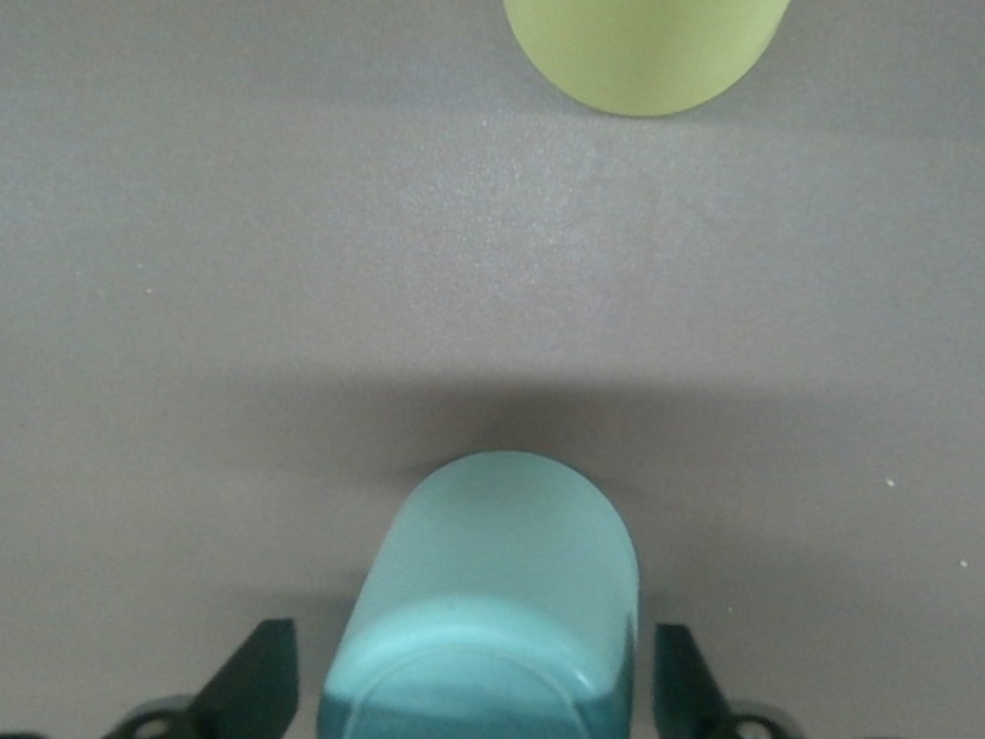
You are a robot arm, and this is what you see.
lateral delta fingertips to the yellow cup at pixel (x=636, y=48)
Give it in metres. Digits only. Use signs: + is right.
0.035
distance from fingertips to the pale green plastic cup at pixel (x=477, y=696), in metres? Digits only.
0.053
